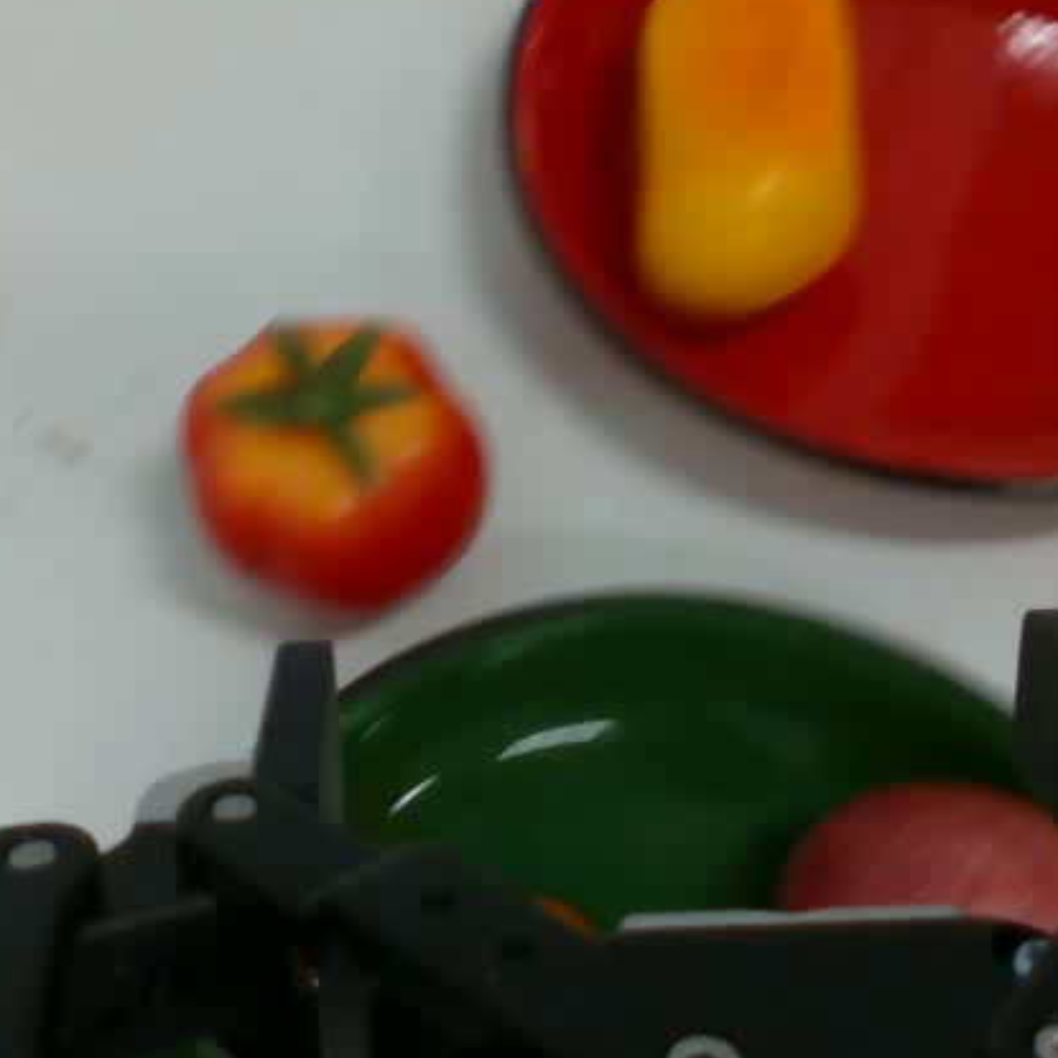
(1) Can I get the width of the tomato?
Solution: 6.3 centimetres
(2) Judging from the image, how far is the red plate at (1033, 322) from the potato at (929, 847)?
Solution: 19.1 centimetres
(3) depth check: the mango vs the tomato, which is farther
Solution: the mango
(4) How far back from the lens is the green plate at (676, 730)?
Solution: 35.1 centimetres
